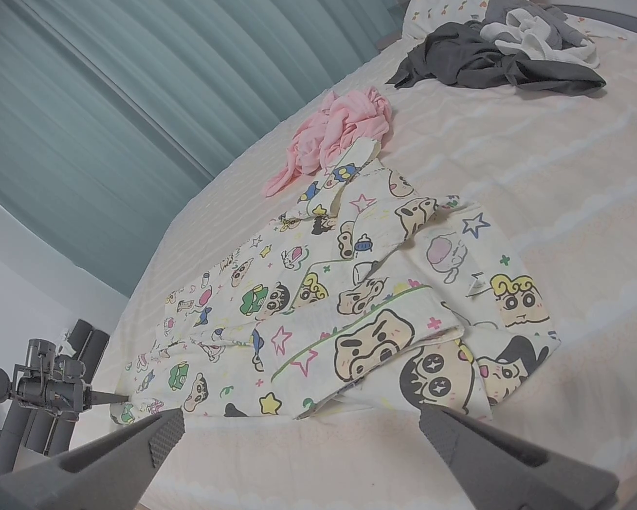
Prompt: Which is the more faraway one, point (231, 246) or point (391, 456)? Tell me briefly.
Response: I'd go with point (231, 246).

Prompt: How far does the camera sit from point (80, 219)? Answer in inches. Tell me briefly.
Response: About 60.4 in.

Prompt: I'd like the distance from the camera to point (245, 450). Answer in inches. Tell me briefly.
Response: Looks like 7.2 in.

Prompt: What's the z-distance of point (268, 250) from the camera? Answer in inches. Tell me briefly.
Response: It's 15.2 in away.

